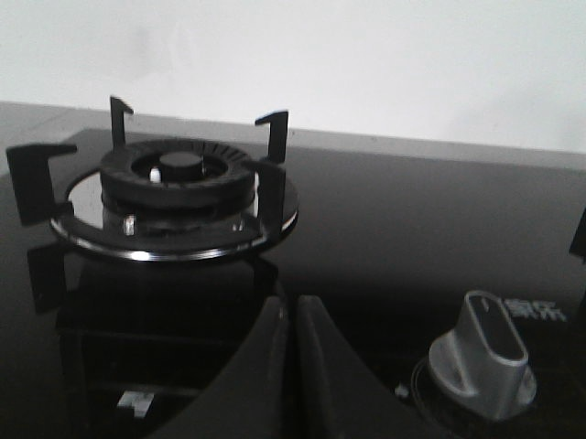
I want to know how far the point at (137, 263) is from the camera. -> 260 mm
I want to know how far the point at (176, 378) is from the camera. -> 186 mm
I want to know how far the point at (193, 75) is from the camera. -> 561 mm
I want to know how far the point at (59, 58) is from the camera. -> 554 mm
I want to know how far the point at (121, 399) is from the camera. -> 174 mm
